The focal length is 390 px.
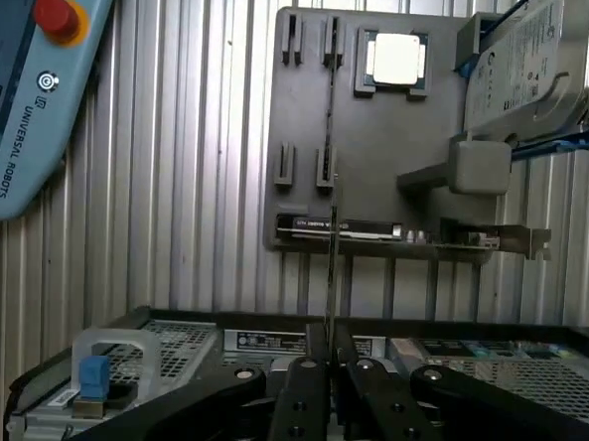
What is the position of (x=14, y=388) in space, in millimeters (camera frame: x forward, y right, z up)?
(197, -143, -86)

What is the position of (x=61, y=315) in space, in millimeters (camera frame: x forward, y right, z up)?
(362, -218, -89)

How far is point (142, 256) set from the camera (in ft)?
1.184

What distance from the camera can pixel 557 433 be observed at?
0.249 ft

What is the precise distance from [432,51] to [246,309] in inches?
11.17

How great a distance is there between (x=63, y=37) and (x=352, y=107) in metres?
0.242

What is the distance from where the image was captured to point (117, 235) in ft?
1.182

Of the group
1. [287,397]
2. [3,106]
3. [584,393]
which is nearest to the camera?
[287,397]

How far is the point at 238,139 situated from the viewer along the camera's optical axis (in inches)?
14.11

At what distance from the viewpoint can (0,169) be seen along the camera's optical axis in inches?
12.87

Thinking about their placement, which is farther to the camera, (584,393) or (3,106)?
(3,106)

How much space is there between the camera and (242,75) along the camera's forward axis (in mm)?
357

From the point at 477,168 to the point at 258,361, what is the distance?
9.08 inches

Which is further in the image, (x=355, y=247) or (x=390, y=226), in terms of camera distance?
(x=355, y=247)

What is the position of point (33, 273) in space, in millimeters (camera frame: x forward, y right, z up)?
(361, -243, -49)

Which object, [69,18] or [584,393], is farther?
[69,18]

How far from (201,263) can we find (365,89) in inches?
8.39

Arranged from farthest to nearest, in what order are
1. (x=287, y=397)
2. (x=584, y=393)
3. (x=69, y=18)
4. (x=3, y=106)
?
(x=3, y=106) → (x=69, y=18) → (x=584, y=393) → (x=287, y=397)

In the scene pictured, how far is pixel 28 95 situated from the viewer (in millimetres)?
321

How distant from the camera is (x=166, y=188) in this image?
35.9 centimetres

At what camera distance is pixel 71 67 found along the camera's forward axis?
31.9cm

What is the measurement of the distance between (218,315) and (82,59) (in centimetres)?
24.3

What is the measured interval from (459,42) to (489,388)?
1.066 ft
